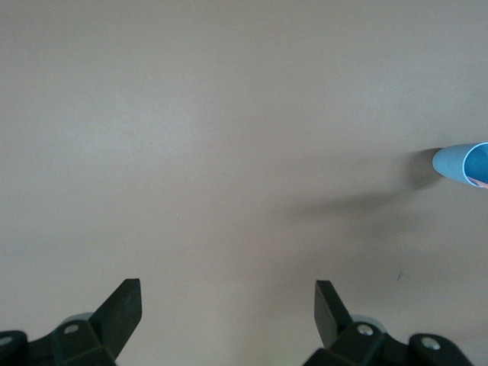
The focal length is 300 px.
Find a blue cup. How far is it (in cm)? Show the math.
Position in the image: (460, 163)
Edges: (460, 145), (460, 181)
Size in pixels = 181 - 145 = 36 px
Real size ~ 6.6 cm
Depth = focal length * real size / size in pixels = 300 * 6.6 / 36 = 55.0 cm
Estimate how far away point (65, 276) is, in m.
0.636
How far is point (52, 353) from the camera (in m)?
0.097
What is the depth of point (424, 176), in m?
0.611
